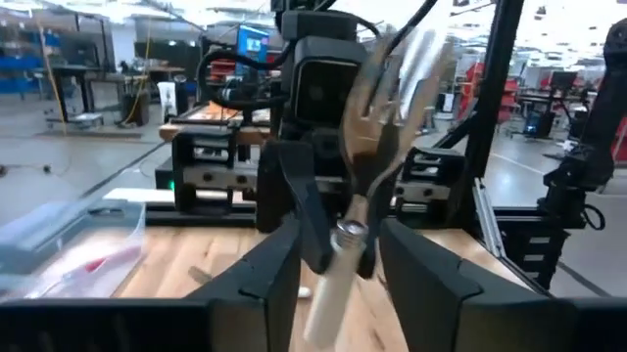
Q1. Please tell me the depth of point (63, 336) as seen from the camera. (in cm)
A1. approximately 3.5 cm

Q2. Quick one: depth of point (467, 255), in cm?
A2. approximately 55.0 cm

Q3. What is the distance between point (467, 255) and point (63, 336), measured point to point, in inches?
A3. approximately 23.8 in

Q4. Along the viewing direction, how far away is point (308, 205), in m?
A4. approximately 0.150 m

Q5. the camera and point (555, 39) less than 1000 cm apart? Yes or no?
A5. yes

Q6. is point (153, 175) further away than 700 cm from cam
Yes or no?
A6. no

